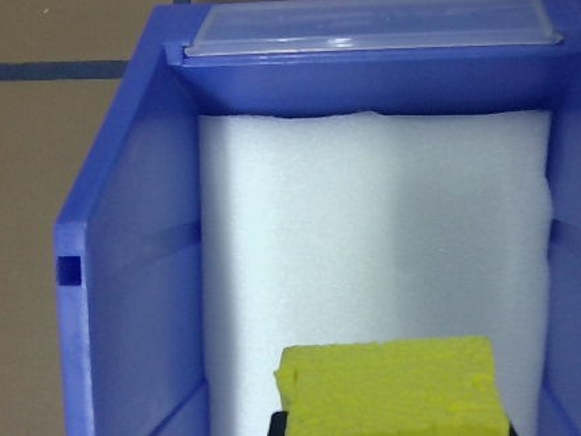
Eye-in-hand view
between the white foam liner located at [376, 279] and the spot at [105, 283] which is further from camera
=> The white foam liner located at [376, 279]
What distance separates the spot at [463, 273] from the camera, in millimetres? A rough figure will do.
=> 300 mm
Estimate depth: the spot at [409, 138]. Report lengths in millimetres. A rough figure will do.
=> 297 mm
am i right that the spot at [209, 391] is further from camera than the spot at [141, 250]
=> Yes
